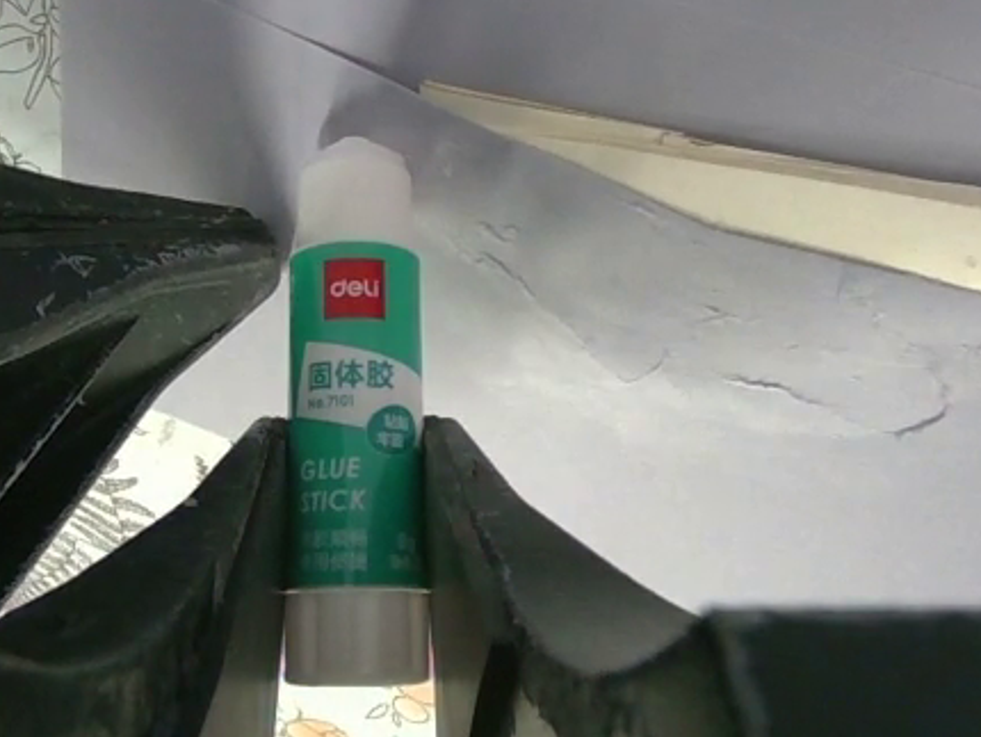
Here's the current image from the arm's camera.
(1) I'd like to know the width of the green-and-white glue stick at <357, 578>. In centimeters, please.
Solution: 1.8 centimeters
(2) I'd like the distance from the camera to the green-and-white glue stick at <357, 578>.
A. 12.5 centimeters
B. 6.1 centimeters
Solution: A.
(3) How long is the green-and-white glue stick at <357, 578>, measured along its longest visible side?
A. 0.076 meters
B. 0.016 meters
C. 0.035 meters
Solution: A.
